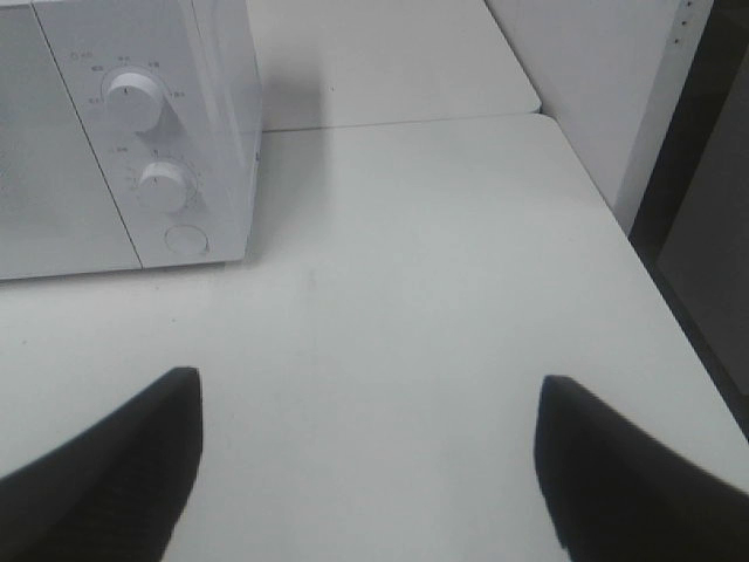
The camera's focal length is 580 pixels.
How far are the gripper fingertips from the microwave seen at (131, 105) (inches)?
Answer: 14.0 inches.
